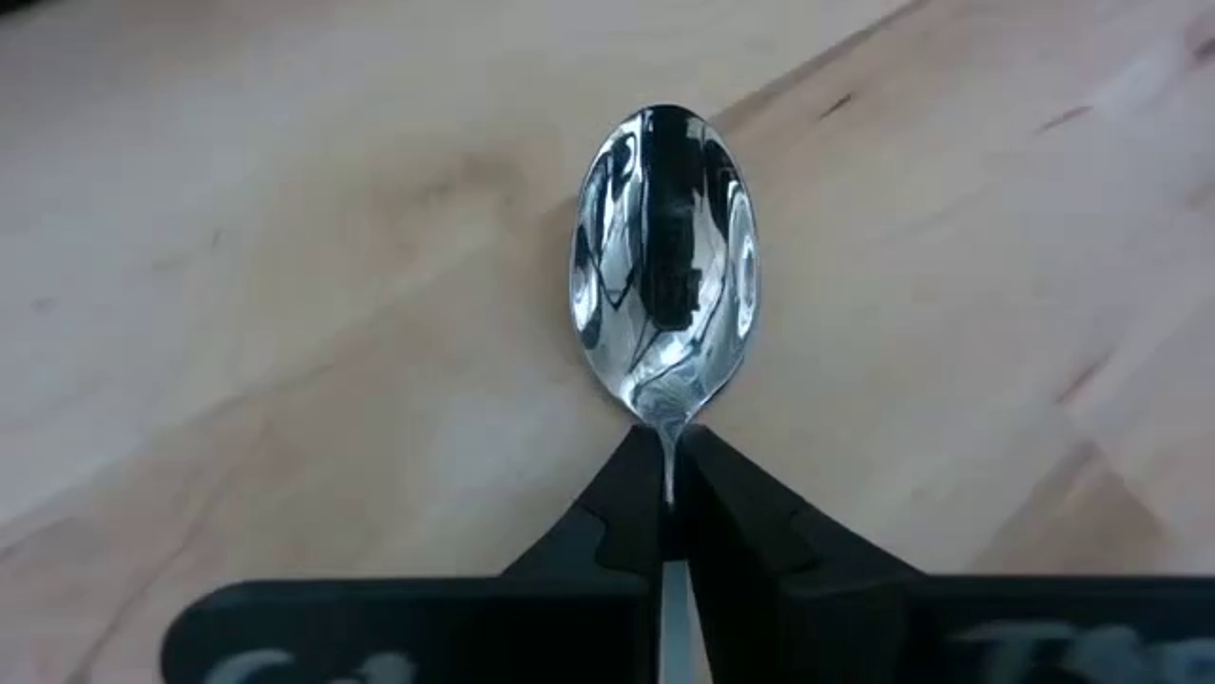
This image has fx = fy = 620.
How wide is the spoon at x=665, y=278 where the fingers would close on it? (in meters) It's about 0.032 m across.
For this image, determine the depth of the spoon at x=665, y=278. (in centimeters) 10.7 cm from the camera.
